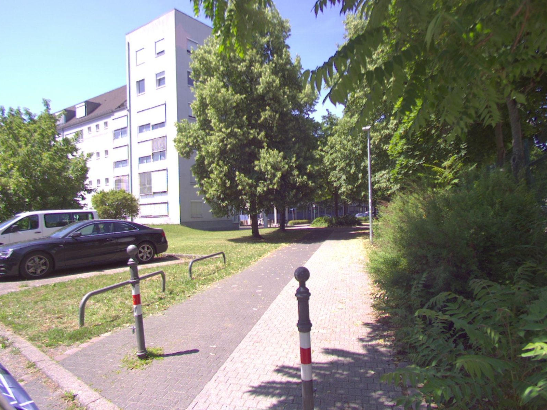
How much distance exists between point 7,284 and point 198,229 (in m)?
25.3

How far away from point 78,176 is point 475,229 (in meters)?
23.1

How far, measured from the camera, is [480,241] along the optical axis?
345 centimetres

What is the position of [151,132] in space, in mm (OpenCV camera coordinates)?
(-11952, -6921, 33343)

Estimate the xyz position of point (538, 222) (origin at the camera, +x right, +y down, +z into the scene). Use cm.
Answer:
(248, 16, 323)

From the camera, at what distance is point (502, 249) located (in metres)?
3.70

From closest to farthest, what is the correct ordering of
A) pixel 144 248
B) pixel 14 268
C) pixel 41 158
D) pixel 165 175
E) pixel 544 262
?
pixel 544 262
pixel 14 268
pixel 144 248
pixel 41 158
pixel 165 175

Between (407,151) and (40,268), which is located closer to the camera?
(40,268)

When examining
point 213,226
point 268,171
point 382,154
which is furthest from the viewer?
point 213,226

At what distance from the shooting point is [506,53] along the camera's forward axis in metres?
1.60

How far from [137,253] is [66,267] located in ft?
6.14

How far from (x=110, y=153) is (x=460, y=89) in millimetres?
40140

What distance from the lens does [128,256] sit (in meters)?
9.66

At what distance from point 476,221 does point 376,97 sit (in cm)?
195

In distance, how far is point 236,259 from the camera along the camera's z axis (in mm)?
10058

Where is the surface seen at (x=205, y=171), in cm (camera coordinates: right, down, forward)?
(-365, -175, 1816)

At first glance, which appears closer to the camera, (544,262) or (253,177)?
(544,262)

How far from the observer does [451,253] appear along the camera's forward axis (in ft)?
11.1

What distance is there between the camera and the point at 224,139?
1602 cm

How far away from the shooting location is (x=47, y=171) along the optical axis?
775 inches

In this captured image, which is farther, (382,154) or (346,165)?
(382,154)

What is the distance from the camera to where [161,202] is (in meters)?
32.2

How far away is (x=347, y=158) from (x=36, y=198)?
18.6m
